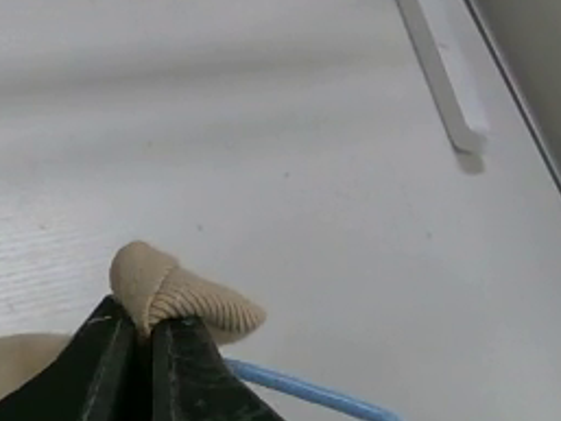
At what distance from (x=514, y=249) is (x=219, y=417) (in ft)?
2.045

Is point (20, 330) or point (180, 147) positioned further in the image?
point (180, 147)

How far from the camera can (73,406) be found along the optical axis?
0.301 ft

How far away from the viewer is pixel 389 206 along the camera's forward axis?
62.0cm

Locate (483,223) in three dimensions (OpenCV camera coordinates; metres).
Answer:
(0.153, 0.010, 0.676)

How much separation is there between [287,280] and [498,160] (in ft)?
0.870

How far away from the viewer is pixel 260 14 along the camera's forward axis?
2.046 ft

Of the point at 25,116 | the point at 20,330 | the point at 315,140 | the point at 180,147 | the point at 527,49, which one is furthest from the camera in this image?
the point at 527,49

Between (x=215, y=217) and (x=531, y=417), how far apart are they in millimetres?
274

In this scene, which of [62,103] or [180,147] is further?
[180,147]

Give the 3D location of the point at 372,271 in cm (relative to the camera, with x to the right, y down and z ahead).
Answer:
(6.0, 4.1, 58.5)

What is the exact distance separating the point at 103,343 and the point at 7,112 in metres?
0.382

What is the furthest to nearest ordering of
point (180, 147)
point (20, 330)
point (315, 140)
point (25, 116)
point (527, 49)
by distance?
point (527, 49), point (315, 140), point (180, 147), point (25, 116), point (20, 330)

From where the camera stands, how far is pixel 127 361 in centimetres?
11.6

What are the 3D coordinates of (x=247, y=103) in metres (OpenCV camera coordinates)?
(-0.023, -0.072, 0.580)

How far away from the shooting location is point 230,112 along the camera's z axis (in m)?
0.567

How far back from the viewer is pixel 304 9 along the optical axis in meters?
0.654

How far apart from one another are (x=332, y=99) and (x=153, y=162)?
172 millimetres

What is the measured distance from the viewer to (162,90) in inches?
21.26

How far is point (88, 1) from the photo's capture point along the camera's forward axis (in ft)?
1.754

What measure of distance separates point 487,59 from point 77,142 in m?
0.429

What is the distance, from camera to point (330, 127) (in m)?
0.618
